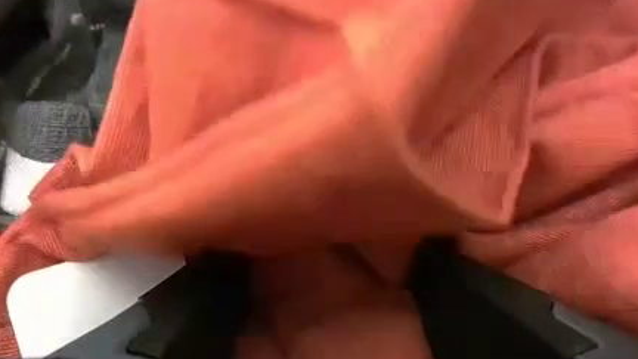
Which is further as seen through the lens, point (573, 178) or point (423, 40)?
point (573, 178)

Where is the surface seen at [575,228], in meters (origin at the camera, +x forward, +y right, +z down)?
(0.091, 0.047, 0.009)

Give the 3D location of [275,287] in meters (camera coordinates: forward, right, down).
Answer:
(0.101, -0.009, 0.023)

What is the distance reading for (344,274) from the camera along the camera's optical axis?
4.01 inches

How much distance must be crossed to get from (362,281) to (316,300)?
1.1 cm

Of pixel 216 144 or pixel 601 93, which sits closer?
pixel 216 144

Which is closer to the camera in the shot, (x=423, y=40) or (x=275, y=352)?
(x=423, y=40)

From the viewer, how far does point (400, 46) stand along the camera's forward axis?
6.5cm

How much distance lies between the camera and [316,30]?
7.1cm

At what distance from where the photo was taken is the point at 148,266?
85 mm

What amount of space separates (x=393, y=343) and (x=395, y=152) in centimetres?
4.9

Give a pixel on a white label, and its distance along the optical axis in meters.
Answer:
(86, 305), 0.081 meters

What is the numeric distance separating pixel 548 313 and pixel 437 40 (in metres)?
0.04

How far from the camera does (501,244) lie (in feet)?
0.30

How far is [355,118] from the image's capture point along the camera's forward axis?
0.205 feet

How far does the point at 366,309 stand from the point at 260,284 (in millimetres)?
23

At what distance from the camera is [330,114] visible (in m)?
0.06

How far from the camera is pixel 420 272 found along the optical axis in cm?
10.3
